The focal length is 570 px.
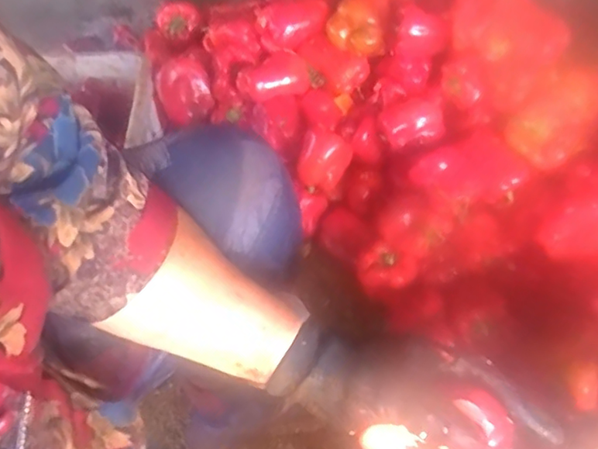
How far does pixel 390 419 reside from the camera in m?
0.334

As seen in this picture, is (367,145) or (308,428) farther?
(367,145)

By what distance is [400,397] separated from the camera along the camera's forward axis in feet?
1.095

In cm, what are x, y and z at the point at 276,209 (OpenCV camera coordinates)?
(-1.6, -1.1, 43.1)

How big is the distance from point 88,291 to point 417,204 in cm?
56.7

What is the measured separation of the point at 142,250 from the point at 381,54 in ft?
2.314

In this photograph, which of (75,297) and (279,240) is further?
(279,240)

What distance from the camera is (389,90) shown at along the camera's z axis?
93.1 centimetres

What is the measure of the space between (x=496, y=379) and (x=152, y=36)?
1092 mm

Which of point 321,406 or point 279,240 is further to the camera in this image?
point 279,240

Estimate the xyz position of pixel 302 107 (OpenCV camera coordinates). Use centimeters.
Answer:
(0.6, -19.7, 96.6)

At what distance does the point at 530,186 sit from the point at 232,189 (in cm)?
52.9

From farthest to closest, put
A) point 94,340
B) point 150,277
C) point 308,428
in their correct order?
point 308,428 > point 94,340 > point 150,277

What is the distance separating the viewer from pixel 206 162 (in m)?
0.410

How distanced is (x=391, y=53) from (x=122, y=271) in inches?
27.92

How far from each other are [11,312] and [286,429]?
556mm

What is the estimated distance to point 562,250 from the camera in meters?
0.755

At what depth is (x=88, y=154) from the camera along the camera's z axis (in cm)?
32.6

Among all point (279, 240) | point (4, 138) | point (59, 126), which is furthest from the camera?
point (279, 240)

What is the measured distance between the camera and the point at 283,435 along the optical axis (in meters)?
0.730

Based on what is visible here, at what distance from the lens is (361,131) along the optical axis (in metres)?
0.925

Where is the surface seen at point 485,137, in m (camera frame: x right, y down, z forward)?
(0.275, -0.128, 0.832)

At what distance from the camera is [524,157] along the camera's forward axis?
2.613 feet
